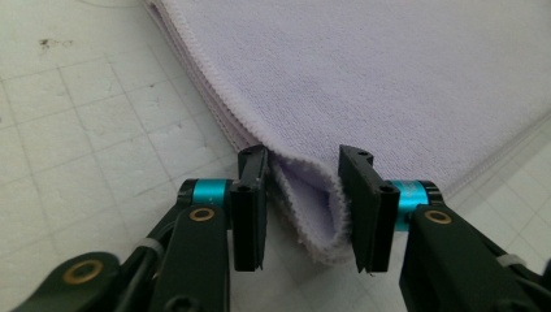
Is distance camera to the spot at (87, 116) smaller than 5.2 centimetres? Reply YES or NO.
NO.
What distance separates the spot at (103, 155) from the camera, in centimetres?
10.7 centimetres from the camera.
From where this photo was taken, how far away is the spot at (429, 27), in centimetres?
The depth is 19.9 centimetres.
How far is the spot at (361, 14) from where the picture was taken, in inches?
7.3 inches, roughly.
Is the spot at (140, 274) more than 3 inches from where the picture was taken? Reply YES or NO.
NO.
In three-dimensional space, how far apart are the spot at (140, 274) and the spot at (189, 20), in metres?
Looks like 0.126 metres.
